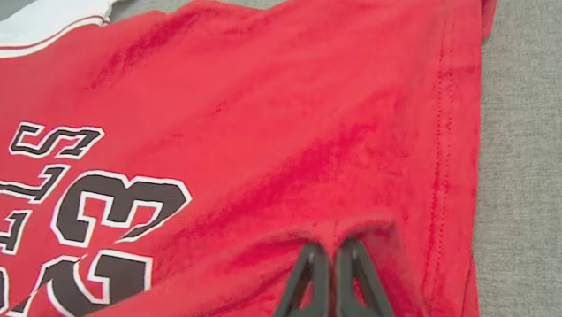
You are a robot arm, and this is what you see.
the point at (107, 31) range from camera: 0.313 meters
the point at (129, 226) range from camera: 0.229 meters
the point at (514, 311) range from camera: 0.156 meters
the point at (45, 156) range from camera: 0.280 meters
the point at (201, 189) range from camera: 0.226 meters
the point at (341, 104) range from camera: 0.221 meters
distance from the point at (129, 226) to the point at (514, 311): 0.185 meters
